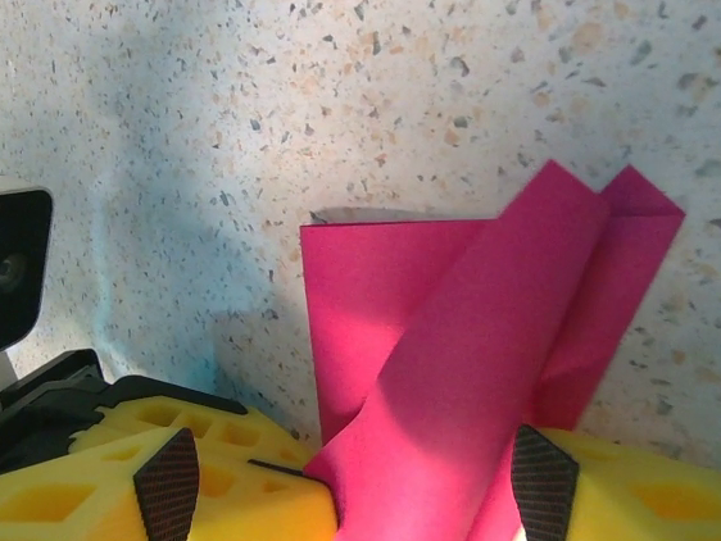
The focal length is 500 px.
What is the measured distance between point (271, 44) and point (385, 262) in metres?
0.066

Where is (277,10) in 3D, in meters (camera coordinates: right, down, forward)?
(-0.021, -0.066, 0.125)

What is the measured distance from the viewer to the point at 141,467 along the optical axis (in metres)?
0.073

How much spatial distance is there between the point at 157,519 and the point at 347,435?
0.167 feet

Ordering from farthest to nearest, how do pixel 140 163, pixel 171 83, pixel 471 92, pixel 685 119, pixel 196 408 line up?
pixel 140 163, pixel 171 83, pixel 196 408, pixel 471 92, pixel 685 119

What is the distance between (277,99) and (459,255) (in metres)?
0.067

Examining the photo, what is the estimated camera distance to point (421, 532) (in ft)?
0.337

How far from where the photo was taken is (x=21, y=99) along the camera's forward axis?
254 millimetres

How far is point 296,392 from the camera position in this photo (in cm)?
14.6

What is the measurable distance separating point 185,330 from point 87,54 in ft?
0.389

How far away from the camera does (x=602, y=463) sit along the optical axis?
0.074 meters

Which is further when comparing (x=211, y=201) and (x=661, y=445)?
(x=211, y=201)

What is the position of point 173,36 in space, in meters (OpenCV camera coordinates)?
(-0.059, -0.074, 0.156)

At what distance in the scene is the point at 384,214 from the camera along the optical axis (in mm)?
115

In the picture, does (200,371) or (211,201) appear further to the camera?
(200,371)

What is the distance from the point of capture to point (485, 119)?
9.5cm

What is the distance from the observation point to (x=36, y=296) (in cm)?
12.5

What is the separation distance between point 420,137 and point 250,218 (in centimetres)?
6.2

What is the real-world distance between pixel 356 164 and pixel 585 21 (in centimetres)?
5.4

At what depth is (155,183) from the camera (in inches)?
7.00

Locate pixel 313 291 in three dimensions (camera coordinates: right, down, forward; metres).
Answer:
(-0.012, 0.005, 0.126)

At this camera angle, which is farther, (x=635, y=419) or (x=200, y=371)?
(x=200, y=371)

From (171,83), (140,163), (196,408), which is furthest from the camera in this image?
(140,163)
